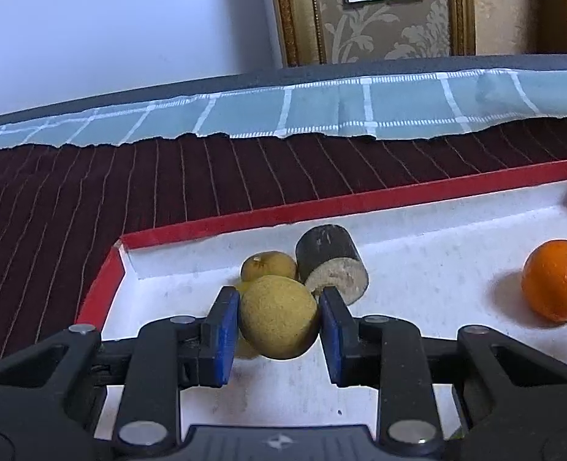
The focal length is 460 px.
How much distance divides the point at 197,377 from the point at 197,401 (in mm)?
110

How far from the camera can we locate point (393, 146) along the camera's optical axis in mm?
371

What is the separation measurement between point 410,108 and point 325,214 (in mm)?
234

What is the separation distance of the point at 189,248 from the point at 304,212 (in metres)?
0.070

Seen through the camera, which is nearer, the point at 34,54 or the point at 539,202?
the point at 539,202

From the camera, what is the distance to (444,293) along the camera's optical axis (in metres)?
0.234

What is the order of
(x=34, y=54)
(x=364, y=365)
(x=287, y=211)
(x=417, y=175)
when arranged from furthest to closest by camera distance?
(x=34, y=54)
(x=417, y=175)
(x=287, y=211)
(x=364, y=365)

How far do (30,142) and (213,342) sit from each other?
1.743 ft

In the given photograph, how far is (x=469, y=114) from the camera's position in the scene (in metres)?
0.415

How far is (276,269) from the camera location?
0.232m

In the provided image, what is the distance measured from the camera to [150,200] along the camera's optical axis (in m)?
0.355

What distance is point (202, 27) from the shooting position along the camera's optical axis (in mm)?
812

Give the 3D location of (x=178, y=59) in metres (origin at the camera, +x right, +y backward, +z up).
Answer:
(-0.206, -0.839, 0.331)

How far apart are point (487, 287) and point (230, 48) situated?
0.757 m

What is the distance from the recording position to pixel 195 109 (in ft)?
1.664

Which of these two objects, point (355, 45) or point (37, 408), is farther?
point (355, 45)

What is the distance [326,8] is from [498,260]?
2.132 ft

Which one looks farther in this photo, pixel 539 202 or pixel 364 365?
pixel 539 202

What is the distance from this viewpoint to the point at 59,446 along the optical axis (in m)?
0.056

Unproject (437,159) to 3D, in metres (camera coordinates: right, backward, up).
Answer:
(0.122, -0.346, 0.055)

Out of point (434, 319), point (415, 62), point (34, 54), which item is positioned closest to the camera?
point (434, 319)

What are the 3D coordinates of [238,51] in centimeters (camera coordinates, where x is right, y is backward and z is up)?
(-8.8, -85.0, 35.0)

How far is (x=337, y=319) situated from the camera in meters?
0.121
